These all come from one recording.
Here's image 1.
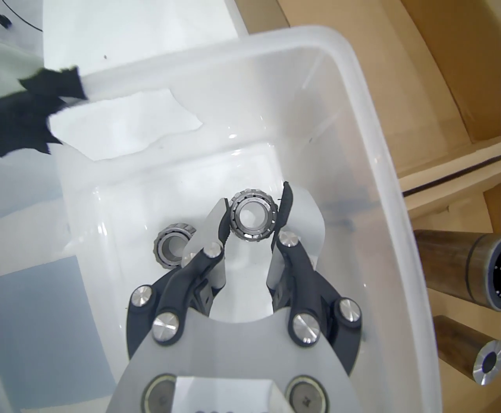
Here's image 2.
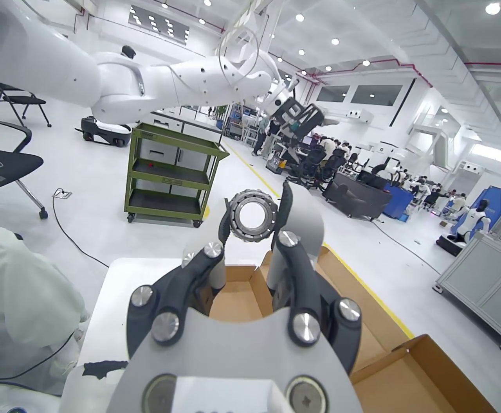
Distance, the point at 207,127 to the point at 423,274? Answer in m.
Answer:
Estimated: 3.365m.
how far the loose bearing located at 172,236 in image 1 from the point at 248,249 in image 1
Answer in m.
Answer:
The distance is about 0.064m.
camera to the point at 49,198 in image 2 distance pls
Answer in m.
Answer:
1.496m or so.
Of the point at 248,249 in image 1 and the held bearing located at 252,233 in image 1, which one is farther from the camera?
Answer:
I'd go with the point at 248,249 in image 1.
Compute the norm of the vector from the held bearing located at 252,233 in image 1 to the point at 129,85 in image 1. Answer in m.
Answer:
Approximately 0.101m.
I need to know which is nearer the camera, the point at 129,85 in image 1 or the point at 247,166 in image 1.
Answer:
That's the point at 129,85 in image 1.
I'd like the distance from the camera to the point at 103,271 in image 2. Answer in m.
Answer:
Maybe 1.124m.
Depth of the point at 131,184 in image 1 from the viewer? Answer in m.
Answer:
That's 0.167m.
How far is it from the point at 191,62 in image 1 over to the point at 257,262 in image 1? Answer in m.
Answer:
I'd say 0.147m.
